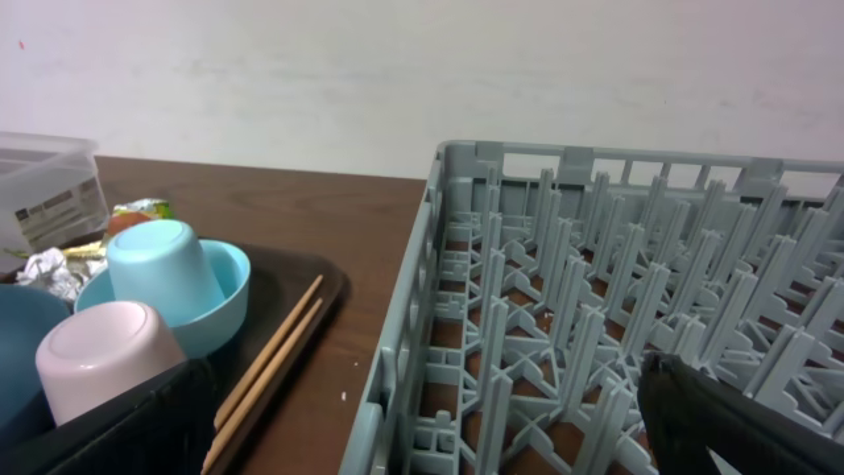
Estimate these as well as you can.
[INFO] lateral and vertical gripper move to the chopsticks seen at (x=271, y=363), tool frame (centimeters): left: 10.7 / down: 14.0
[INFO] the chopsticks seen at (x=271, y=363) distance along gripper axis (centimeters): 16.9
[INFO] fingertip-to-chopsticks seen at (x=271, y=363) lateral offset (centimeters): left: 10.7
